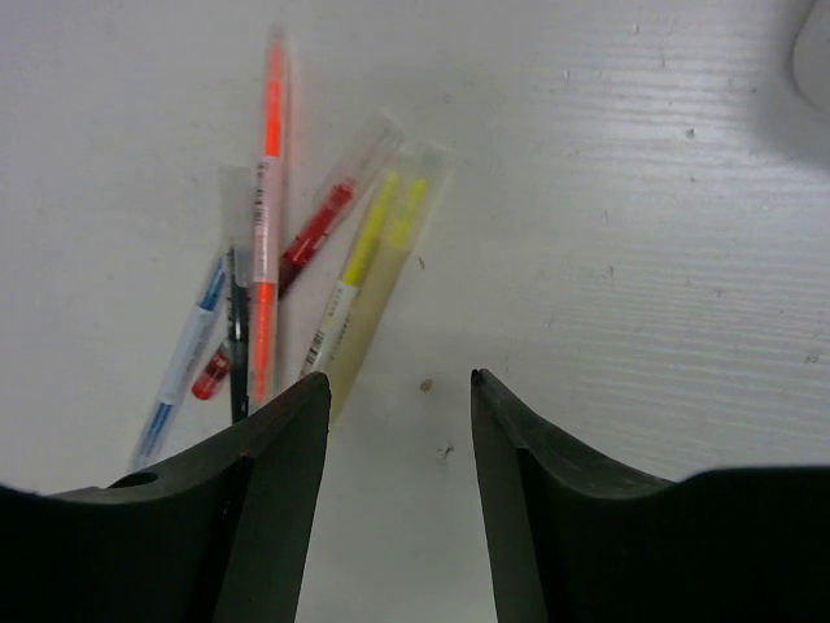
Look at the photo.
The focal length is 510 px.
<question>If the yellow highlighter @ (366, 258) had been mistakenly moved to exactly where the dark pen @ (240, 338) is, which way would it need to go back in the image, right or left?</question>
<answer>Right</answer>
<question>In the camera image, which side of the orange highlighter @ (269, 221), left or right, is the one farther from the gripper?</question>
<answer>Left</answer>
<question>Seen from the wrist camera, should the robot steer its gripper right or left to retreat from the dark pen @ (240, 338)?</question>
<answer>Right</answer>
<question>Which piece, right or left, would the red pen @ (313, 239) land in if the picture were sliced top to bottom at a point between the red pen @ (313, 239) and the blue pen @ (188, 343)?</question>
<answer>Right</answer>
<question>If someone said the camera shows the blue pen @ (188, 343) on the gripper's left, would you disagree or agree?</question>
<answer>Agree</answer>
